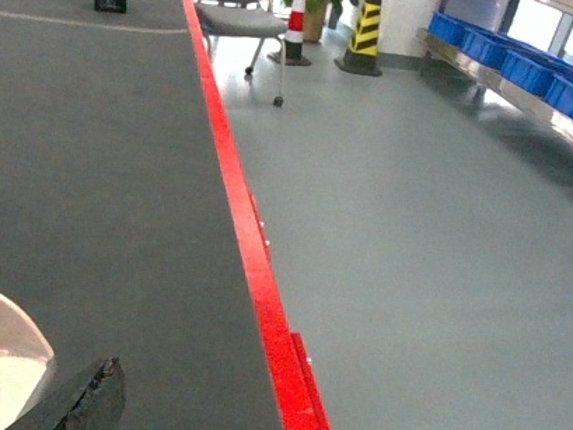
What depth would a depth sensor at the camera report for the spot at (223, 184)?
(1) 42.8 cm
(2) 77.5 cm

(2) 77.5 cm

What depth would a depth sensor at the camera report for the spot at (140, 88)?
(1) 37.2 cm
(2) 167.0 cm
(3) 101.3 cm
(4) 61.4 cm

(3) 101.3 cm

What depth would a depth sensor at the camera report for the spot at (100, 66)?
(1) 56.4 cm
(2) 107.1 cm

(2) 107.1 cm

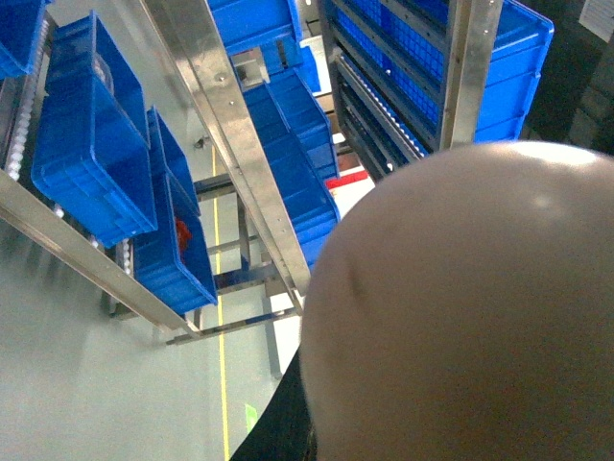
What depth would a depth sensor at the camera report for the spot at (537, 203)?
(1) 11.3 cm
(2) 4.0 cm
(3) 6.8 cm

(3) 6.8 cm

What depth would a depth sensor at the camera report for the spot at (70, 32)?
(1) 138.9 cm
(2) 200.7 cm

(1) 138.9 cm

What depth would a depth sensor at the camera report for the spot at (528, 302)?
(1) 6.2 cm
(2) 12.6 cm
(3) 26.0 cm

(1) 6.2 cm

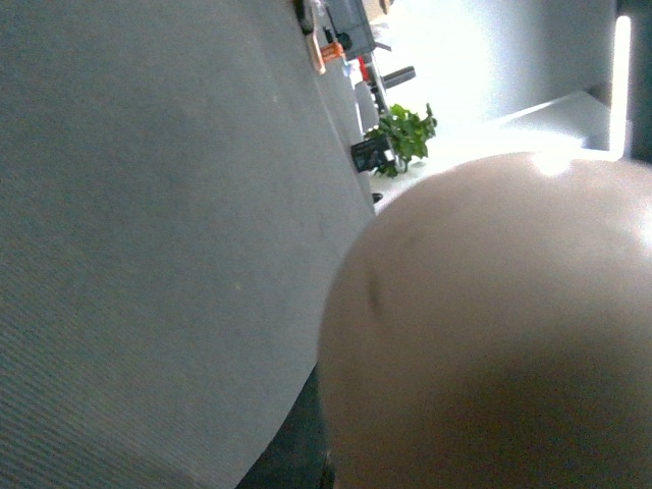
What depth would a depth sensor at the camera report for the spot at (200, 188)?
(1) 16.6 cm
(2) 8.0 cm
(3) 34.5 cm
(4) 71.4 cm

(3) 34.5 cm

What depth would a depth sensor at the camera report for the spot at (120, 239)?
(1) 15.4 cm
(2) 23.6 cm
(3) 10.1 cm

(2) 23.6 cm

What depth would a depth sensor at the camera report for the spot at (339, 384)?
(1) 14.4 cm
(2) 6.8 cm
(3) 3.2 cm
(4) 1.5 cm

(2) 6.8 cm

